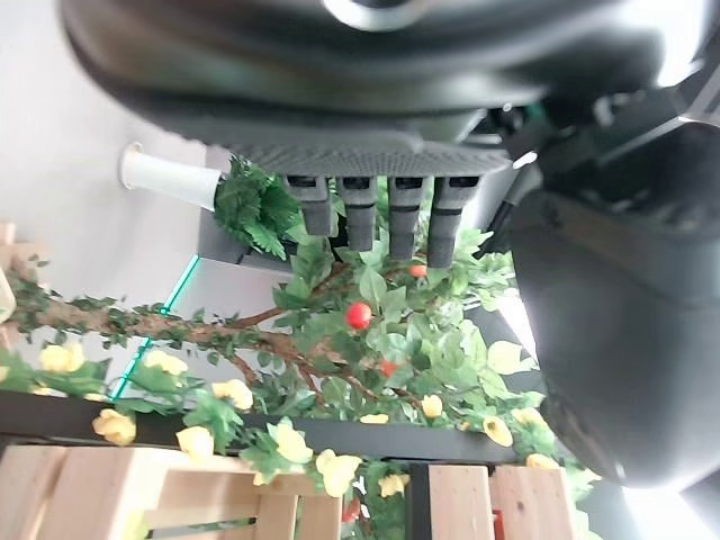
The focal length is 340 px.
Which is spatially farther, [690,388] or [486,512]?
[486,512]

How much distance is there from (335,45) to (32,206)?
5.031ft

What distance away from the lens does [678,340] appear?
0.214 feet

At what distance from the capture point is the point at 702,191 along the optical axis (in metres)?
0.056

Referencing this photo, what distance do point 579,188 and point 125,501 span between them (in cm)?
30.3

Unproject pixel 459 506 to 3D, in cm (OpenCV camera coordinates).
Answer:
(8.1, 22.4, 33.9)

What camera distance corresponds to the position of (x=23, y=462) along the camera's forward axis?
0.826 ft

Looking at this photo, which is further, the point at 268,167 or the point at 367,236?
the point at 367,236

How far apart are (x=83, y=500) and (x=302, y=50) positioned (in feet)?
1.029

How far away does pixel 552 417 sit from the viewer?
10.0 centimetres

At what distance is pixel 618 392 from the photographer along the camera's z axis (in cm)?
8.0

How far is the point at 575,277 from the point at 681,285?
0.063 ft

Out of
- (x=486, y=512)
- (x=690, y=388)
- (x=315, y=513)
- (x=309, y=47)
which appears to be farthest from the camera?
(x=315, y=513)

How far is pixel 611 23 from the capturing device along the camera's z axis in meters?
0.047

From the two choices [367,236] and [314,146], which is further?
[367,236]

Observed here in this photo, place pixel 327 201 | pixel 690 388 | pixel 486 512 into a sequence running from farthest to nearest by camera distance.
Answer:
pixel 486 512 > pixel 327 201 > pixel 690 388

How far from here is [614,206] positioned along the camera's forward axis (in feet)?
0.209

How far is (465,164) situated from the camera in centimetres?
7.7

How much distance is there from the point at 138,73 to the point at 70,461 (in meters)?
0.309

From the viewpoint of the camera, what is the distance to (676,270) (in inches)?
2.37

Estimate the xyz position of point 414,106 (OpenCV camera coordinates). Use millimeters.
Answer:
(6, -28, 56)

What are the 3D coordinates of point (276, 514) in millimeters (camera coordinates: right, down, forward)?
(-155, 355, 519)

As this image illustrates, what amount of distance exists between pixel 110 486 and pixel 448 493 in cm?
28.8
